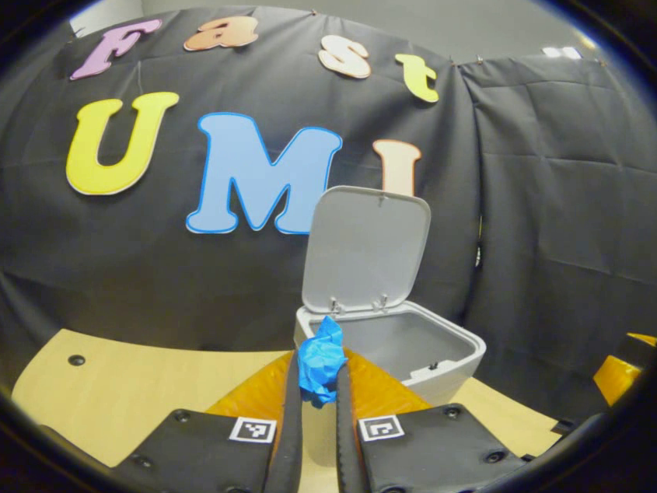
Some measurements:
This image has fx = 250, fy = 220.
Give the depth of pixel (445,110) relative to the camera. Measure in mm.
about 771 mm

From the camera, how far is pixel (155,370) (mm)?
about 411 mm

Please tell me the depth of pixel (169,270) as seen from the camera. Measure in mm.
about 507 mm

